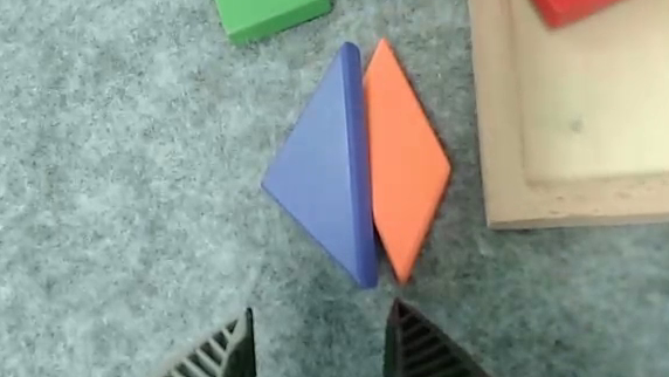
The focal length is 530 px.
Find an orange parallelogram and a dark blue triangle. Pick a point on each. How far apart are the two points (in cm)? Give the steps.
Orange parallelogram: at (409, 166), depth ≈ 14.7 cm
Dark blue triangle: at (316, 178), depth ≈ 14.9 cm
Offset in the image plane ≈ 2.6 cm
Depth offset = 14.9 - 14.7 = 0.2 cm
Total distance = √(offset in the image plane² + depth offset²) = √(2.6² + 0.2²) = 2.6 cm
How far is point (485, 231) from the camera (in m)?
0.15
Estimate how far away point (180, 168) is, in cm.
16.6
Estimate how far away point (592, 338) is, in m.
0.14
